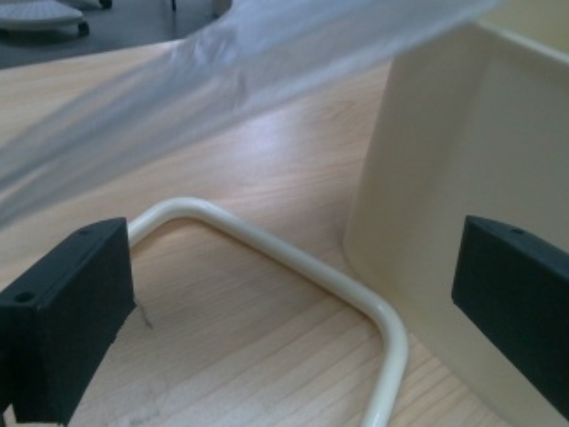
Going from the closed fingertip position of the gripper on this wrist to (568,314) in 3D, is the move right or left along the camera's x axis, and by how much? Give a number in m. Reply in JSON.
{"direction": "right", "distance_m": 0.049}

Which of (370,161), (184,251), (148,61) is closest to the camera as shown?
(370,161)

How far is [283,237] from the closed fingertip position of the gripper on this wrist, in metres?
0.126

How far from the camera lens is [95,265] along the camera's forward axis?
75mm

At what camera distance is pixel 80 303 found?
2.72 inches

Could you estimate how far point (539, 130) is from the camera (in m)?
0.129

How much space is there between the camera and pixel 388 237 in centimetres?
20.3

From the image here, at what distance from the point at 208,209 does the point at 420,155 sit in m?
0.121

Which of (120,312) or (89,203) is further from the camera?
(89,203)

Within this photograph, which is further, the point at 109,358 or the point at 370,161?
the point at 370,161

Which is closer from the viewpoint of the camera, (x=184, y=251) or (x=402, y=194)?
(x=402, y=194)

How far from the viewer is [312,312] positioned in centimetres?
20.6

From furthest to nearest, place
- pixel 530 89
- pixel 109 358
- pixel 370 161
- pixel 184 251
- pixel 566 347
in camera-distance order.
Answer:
1. pixel 184 251
2. pixel 370 161
3. pixel 109 358
4. pixel 530 89
5. pixel 566 347

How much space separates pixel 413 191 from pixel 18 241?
0.704ft

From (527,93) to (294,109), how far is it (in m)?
0.234

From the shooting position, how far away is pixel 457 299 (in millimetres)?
100

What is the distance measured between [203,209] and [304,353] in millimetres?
99

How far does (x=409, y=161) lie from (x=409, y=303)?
0.252ft

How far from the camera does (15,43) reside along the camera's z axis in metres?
1.516

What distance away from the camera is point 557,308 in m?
0.073

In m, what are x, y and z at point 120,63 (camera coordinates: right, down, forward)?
(-0.162, -0.148, 0.367)

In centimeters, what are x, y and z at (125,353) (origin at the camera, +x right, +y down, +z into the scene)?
(-7.5, 6.6, 17.7)

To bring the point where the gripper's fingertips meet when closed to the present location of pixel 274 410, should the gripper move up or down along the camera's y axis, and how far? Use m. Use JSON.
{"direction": "down", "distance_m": 0.079}

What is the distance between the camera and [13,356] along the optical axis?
0.058 metres

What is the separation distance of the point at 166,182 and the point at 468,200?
0.606 ft

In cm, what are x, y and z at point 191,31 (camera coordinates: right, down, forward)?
(-44.5, -86.6, 179.8)

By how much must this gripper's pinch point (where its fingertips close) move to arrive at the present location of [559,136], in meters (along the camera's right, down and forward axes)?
(0.084, -0.031, 0.012)
